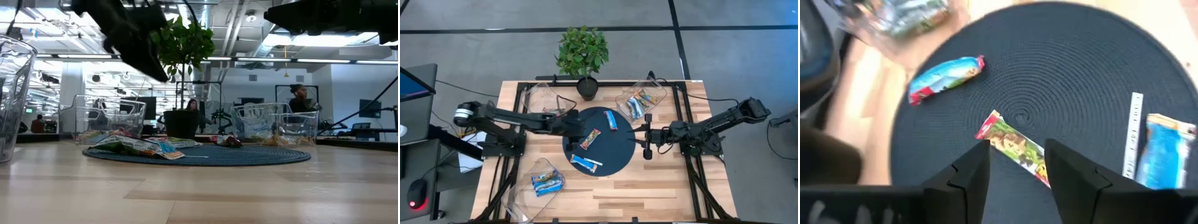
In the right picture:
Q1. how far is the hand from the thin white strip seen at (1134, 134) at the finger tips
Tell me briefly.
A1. Right now, the thin white strip seen at (1134, 134) is 0.172 m from the gripper tips.

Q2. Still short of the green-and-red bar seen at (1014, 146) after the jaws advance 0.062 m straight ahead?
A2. Yes

